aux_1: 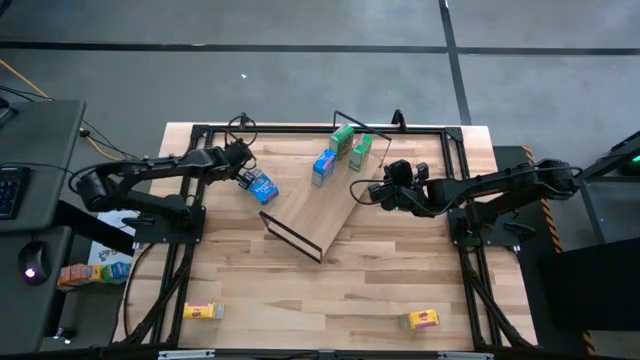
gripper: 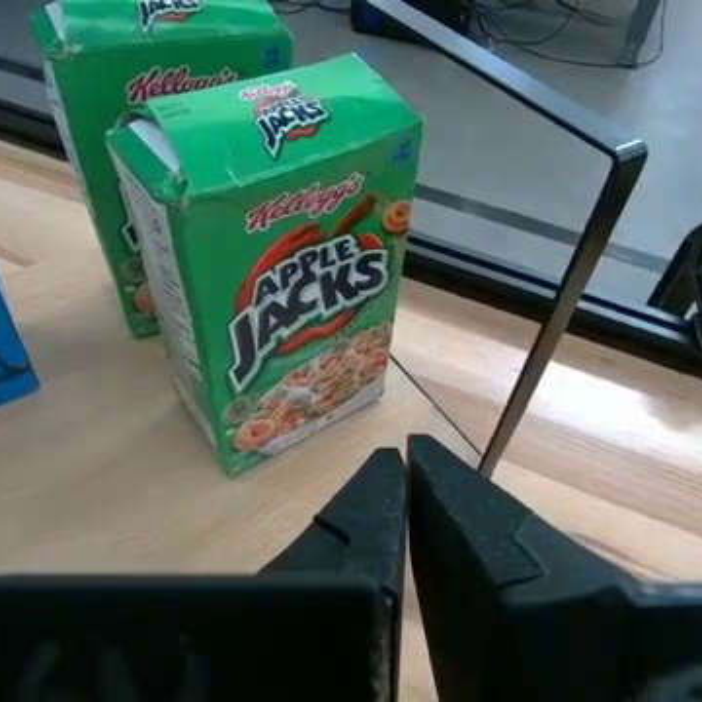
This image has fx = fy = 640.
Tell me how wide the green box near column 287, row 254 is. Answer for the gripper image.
7.7 cm
